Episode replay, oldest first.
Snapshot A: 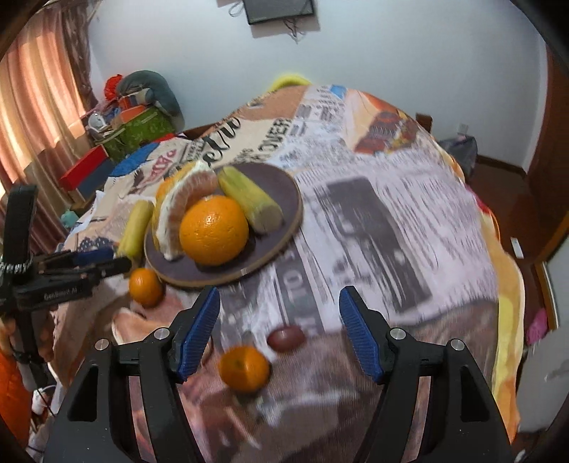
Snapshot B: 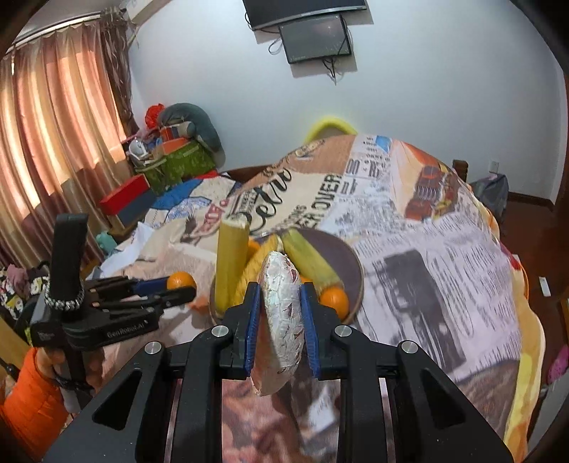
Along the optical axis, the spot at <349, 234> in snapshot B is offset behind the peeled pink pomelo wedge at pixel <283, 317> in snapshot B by 243 mm.
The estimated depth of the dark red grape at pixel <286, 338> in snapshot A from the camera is 140 mm.
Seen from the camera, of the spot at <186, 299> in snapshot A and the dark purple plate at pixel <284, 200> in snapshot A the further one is the dark purple plate at pixel <284, 200> in snapshot A.
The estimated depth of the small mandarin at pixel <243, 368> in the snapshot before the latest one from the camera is 119 mm.
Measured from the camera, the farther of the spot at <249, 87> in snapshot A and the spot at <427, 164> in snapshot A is the spot at <249, 87> in snapshot A.
